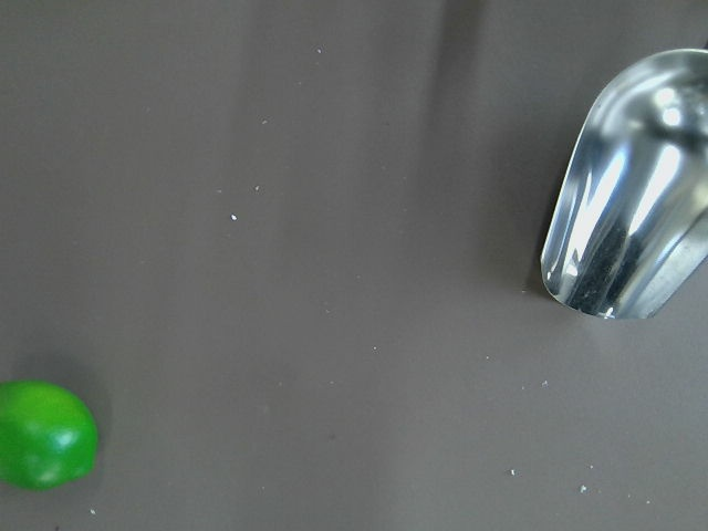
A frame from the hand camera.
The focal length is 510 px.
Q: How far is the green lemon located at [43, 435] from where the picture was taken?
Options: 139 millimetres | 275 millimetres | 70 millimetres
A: 275 millimetres
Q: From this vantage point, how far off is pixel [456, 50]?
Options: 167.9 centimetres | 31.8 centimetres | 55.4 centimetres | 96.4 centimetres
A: 31.8 centimetres
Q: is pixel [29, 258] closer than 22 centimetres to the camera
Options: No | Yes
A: No
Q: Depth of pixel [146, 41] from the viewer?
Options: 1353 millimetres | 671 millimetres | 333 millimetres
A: 333 millimetres
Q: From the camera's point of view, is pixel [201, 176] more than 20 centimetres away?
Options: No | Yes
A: Yes
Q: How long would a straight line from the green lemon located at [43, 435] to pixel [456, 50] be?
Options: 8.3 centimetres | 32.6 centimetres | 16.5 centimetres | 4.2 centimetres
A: 32.6 centimetres
